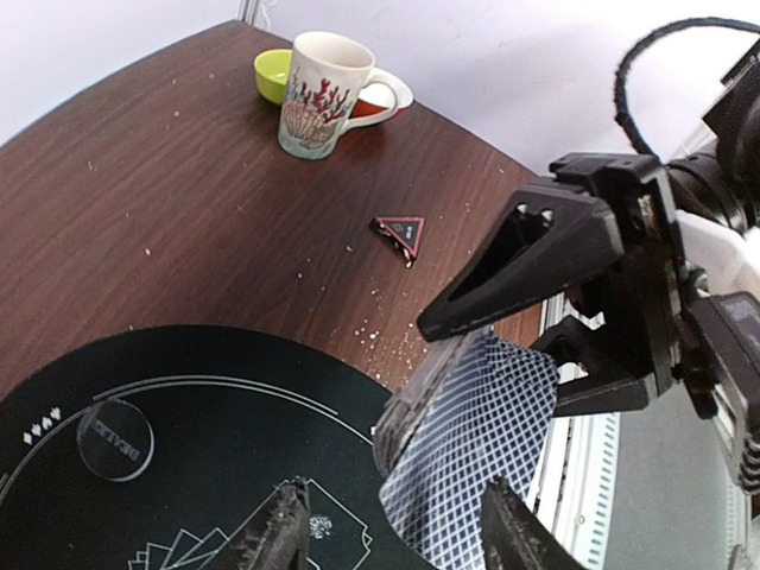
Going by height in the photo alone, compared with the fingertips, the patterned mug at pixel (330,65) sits higher.
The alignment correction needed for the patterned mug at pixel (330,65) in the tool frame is 6.8 cm to the left and 14.9 cm up.
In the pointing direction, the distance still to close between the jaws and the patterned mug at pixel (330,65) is 35.6 cm.
